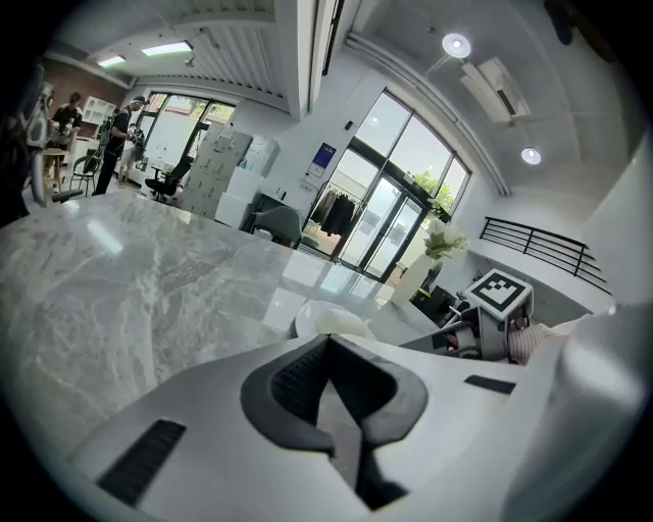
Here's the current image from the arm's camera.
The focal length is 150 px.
**Distance from camera to the point at (310, 324): does it exceed 400 mm?**
No

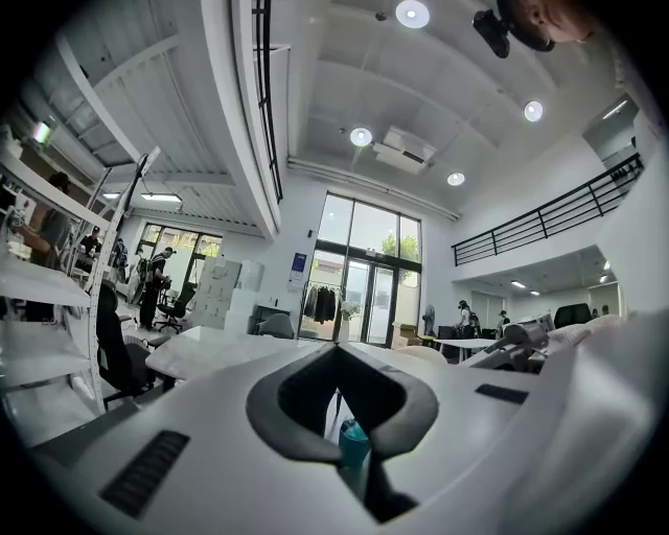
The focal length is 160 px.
**Distance from camera to the point at (356, 266): does it exceed 10000 mm?**
No

